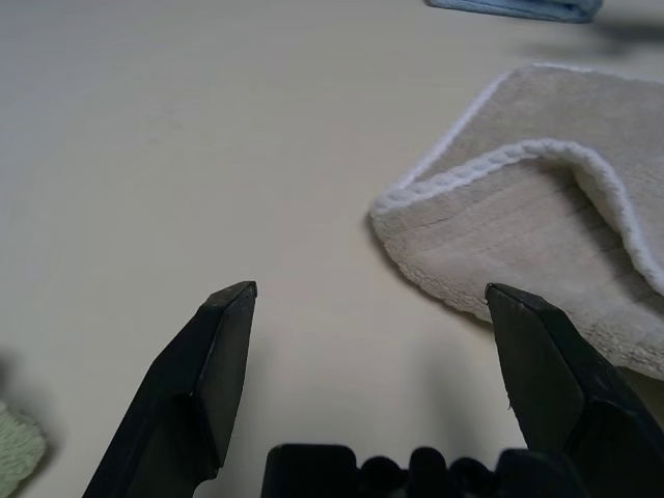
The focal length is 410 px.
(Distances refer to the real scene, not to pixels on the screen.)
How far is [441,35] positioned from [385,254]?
279 millimetres

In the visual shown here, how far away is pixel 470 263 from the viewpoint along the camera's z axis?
7.53 inches

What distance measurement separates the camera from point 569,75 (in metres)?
0.311

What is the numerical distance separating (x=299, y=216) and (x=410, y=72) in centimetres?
18.6

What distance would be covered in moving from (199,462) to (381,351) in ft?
0.330

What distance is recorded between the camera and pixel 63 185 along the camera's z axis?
0.265 metres

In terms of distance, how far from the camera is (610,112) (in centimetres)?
27.8

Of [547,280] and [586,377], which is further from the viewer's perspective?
[547,280]

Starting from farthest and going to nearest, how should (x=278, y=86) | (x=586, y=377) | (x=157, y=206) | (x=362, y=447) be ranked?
1. (x=278, y=86)
2. (x=157, y=206)
3. (x=362, y=447)
4. (x=586, y=377)

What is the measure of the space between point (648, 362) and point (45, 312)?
0.258 m

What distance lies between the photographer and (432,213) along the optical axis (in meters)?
0.198

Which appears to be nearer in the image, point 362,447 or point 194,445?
point 194,445

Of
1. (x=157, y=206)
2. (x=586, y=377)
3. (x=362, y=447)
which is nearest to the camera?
(x=586, y=377)

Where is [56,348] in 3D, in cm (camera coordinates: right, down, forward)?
(-12.3, 4.3, 18.4)

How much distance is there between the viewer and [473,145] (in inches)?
9.97

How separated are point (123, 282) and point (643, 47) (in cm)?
42.8

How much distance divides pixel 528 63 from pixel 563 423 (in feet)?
1.107

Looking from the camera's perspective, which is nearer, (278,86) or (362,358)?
(362,358)

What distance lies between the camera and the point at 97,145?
0.294 m

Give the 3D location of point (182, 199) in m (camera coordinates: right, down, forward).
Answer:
(-0.089, -0.032, 0.246)

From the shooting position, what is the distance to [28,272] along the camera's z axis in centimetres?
21.5

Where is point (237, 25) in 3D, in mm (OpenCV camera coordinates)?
(-99, -242, 432)

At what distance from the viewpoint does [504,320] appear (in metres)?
0.107
